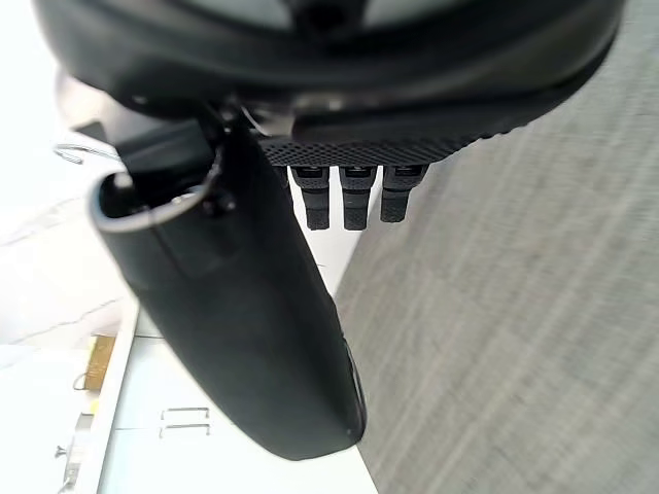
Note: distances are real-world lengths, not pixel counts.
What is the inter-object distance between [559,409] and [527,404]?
0.063 m

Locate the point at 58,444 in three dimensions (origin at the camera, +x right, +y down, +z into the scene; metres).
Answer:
(-1.047, 0.730, 1.156)

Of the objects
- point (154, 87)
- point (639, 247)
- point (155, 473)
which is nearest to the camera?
point (154, 87)

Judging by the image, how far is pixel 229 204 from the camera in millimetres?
46

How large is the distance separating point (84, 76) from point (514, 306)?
2.749 feet

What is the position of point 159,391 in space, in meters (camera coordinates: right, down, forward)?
(-0.535, 0.428, 0.952)

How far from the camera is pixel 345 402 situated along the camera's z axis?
0.237 feet

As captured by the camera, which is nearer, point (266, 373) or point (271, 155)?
point (266, 373)

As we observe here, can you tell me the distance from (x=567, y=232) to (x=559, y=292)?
0.131m

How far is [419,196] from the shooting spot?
105.6 cm

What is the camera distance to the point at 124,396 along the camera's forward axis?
0.896 m

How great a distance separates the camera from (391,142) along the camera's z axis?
7.6cm

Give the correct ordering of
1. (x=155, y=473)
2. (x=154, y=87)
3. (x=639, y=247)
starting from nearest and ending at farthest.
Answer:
(x=154, y=87) → (x=639, y=247) → (x=155, y=473)

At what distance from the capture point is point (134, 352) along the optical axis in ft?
3.404

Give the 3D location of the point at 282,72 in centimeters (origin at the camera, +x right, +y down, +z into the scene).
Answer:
(-0.8, -2.6, 4.6)

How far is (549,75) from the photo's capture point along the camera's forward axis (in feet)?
0.174

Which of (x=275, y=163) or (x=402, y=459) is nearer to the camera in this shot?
(x=275, y=163)

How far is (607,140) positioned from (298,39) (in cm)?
84.2

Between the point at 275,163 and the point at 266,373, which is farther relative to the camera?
the point at 275,163

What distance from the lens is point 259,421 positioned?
6.4 centimetres

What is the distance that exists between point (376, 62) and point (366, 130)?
0.017m

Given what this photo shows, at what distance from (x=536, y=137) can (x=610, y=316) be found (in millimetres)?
441

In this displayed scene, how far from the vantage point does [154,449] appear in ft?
2.653
